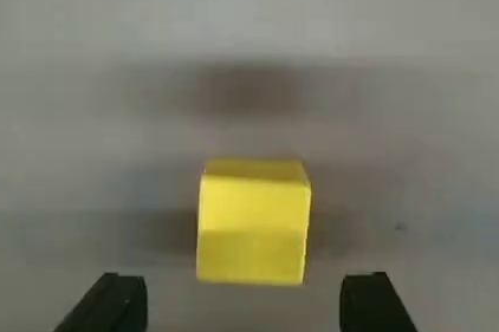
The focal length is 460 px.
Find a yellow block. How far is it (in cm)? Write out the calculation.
Pixel: (254, 202)
Edges: (199, 219), (308, 223)
Size in pixels = sqrt((308 - 199)**2 + (223 - 219)**2) = 109 px
True size ~ 4.9 cm
Distance = focal length * true size / size in pixels = 460 * 4.9 / 109 = 20.7 cm
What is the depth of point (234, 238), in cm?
20.7
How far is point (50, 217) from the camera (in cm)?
24.9
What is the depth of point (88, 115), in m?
0.240
